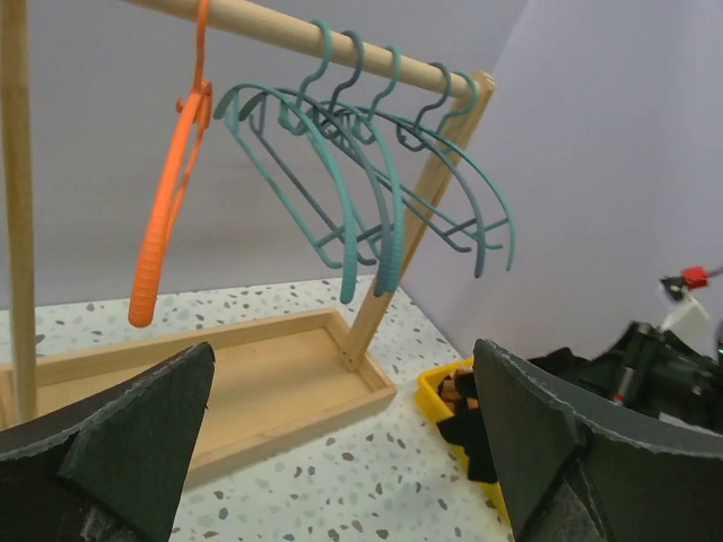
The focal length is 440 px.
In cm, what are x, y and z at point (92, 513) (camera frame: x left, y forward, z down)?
(5.1, 8.0, 4.4)

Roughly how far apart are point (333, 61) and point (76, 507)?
44.7 centimetres

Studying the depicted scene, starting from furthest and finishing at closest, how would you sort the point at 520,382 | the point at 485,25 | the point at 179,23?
the point at 485,25 > the point at 179,23 > the point at 520,382

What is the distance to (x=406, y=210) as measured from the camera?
0.725 meters

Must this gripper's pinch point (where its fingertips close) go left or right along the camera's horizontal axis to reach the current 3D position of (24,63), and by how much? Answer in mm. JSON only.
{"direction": "left", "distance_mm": 229}

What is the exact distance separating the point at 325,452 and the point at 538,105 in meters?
0.786

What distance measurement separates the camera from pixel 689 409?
394 millimetres

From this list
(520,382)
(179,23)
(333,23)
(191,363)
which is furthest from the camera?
(333,23)

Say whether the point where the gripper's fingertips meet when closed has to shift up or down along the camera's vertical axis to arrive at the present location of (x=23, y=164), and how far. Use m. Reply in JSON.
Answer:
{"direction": "up", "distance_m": 0.109}

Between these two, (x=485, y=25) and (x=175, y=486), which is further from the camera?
(x=485, y=25)

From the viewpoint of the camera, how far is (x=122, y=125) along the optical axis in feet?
2.044

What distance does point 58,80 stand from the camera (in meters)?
0.547

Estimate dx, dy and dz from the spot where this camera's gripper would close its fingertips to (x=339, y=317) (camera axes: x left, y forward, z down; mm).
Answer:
(53, 783, 67)

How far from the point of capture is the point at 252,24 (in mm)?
372

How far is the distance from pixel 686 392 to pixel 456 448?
0.506 m

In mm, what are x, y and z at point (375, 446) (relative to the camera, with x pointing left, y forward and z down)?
(-12, 767, 300)

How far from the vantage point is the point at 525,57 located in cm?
91.2

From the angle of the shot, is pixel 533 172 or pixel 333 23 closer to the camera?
pixel 333 23

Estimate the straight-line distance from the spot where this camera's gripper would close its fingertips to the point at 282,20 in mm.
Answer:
351

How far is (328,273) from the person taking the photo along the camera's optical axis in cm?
110.7

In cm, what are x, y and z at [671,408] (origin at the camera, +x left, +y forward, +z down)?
(-28.3, 40.7, 12.5)

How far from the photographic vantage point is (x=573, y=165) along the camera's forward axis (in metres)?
0.857

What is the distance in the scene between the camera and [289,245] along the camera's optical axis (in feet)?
3.179

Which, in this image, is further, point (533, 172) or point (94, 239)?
point (533, 172)

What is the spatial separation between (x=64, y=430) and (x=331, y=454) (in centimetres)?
69.6

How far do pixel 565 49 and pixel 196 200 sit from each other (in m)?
0.758

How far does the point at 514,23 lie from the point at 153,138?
2.451 ft
